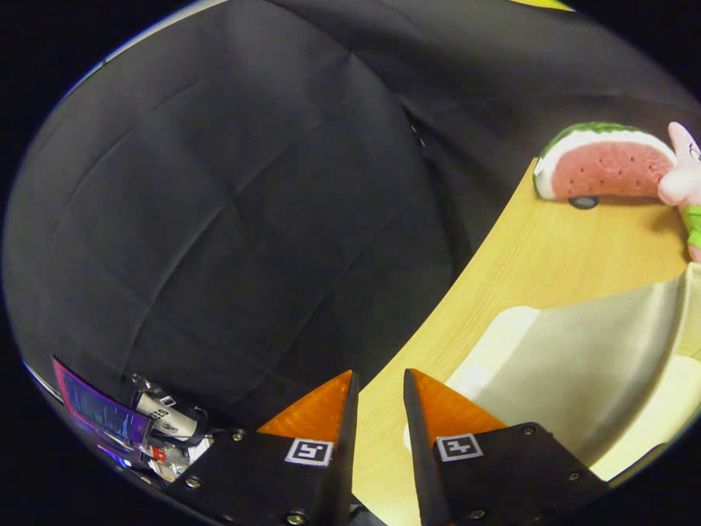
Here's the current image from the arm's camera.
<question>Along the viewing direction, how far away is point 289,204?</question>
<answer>Approximately 59.2 cm.</answer>
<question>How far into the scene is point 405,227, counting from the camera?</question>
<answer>I'd estimate 74.8 cm.</answer>
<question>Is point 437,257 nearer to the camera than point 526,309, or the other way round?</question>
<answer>Closer: point 526,309</answer>
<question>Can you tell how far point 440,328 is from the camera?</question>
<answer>Looks like 35.3 cm.</answer>
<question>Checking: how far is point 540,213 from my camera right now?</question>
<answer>35.4 cm or so.</answer>
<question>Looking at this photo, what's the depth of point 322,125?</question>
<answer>That's 56.7 cm.</answer>
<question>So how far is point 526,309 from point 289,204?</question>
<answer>Estimated: 54.3 cm.</answer>
